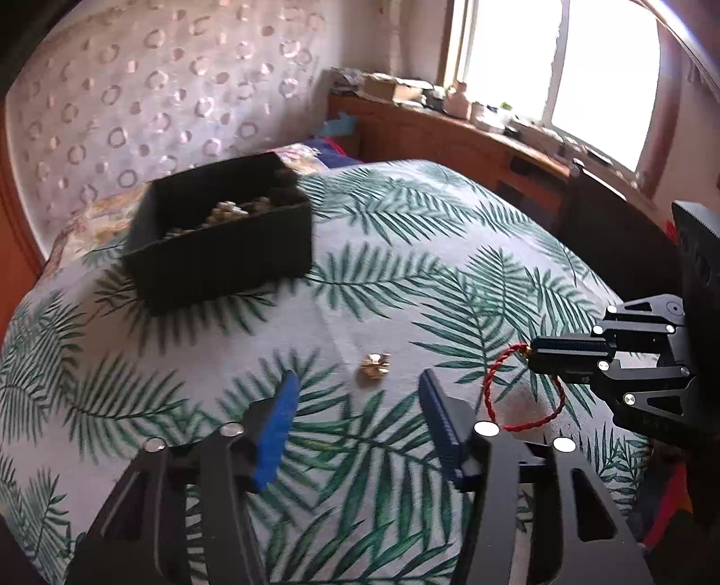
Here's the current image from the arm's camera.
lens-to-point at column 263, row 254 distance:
0.17 metres.
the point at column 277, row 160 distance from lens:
0.22 metres.
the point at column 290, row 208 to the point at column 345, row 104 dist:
2.04 metres.
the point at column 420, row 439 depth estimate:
0.13 metres.
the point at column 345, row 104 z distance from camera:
1.62 metres.
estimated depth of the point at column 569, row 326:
0.19 metres.
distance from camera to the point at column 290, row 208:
0.15 metres.
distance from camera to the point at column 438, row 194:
0.31 metres.
